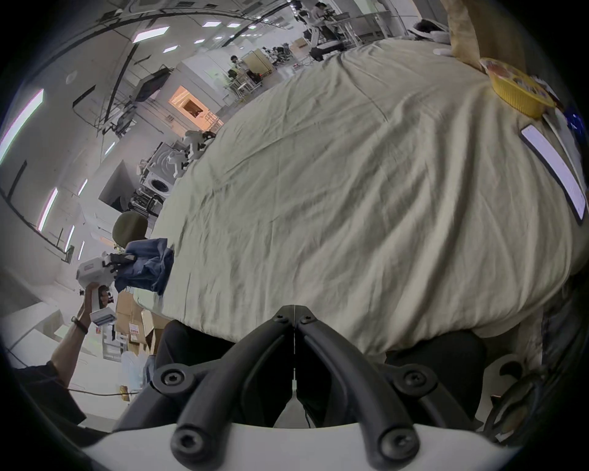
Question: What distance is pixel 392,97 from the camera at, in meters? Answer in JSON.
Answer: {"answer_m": 0.209}

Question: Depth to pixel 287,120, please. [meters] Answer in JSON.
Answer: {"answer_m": 0.360}

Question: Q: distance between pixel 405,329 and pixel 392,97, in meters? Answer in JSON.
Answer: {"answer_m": 0.343}

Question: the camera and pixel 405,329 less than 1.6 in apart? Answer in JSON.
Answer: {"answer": false}

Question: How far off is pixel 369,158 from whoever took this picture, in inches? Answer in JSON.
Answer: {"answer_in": 7.4}

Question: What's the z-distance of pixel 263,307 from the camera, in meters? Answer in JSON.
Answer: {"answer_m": 0.186}

